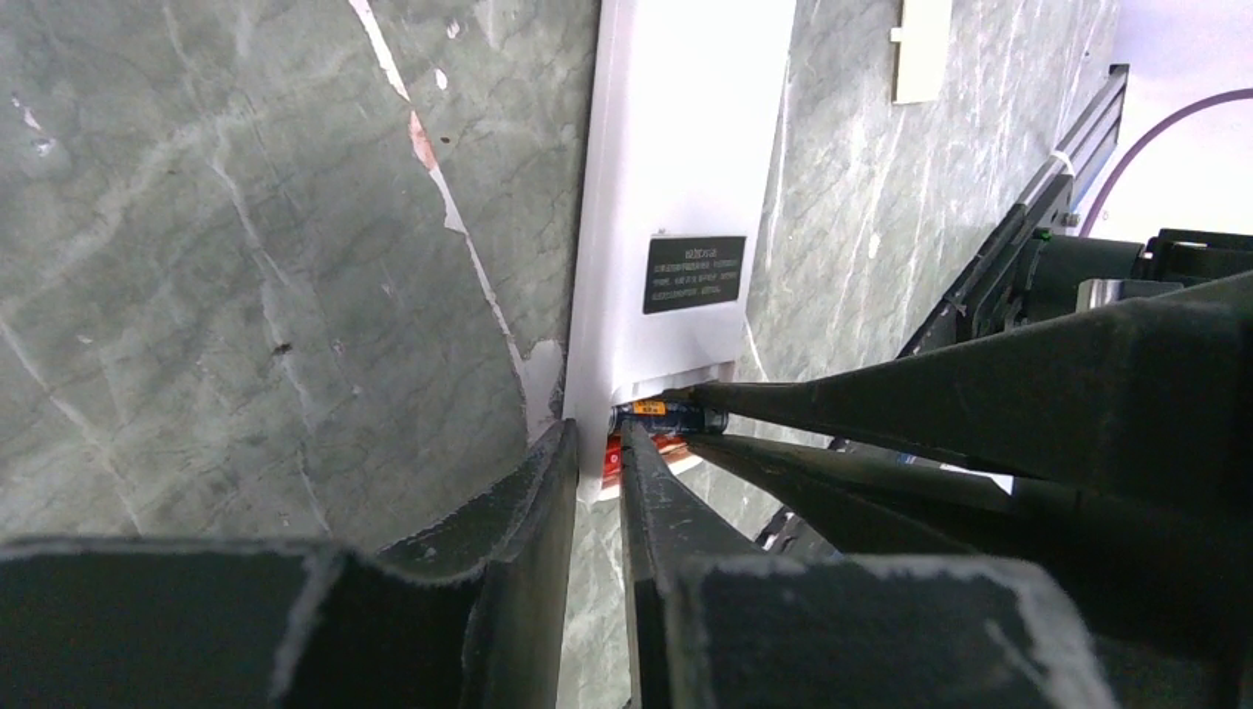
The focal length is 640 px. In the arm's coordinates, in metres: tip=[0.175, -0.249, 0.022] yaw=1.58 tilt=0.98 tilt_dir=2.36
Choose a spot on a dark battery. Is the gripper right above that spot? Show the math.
Dark battery: at (667, 417)
Going straight down, the gripper lands at: (598, 433)
Error right in the picture ≈ 0.022 m
Error up in the picture ≈ -0.001 m
Picture right, in the arm's axes = (cos(yaw), sin(yaw)) = (cos(1.58), sin(1.58)) = (-0.009, 1.000)
Picture up, in the arm's axes = (-sin(yaw), cos(yaw)) = (-1.000, -0.009)
Move = error right × picture right + error up × picture up = 0.022 × (-0.009, 1.000) + (-0.001) × (-1.000, -0.009) = (0.001, 0.022) m
Goal = tip + move = (0.175, -0.249) + (0.001, 0.022) = (0.176, -0.227) m
Length of the move = √(0.001² + 0.022²) = 0.022 m
Lined up (within 0.02 m)? 0.022 ≥ 0.02, so no
